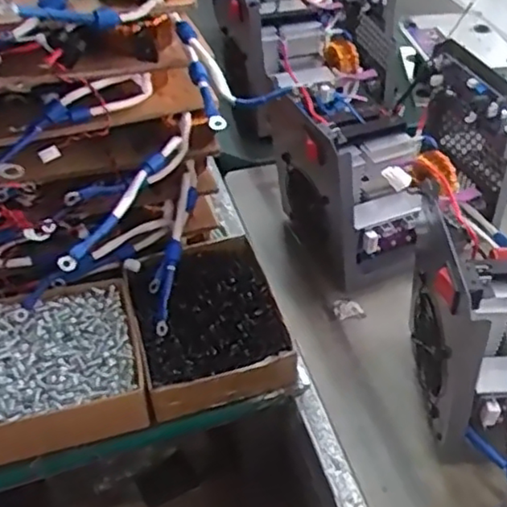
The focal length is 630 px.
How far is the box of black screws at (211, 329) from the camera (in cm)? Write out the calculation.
Opposite edges: (187, 248), (229, 402)
Actual size ~ 15.4 cm
Size in the image = sqrt((229 - 187)**2 + (402 - 248)**2) = 160 px
Distance from the camera = focal length * actual size / size in the image = 630 * 15.4 / 160 = 60.6 cm
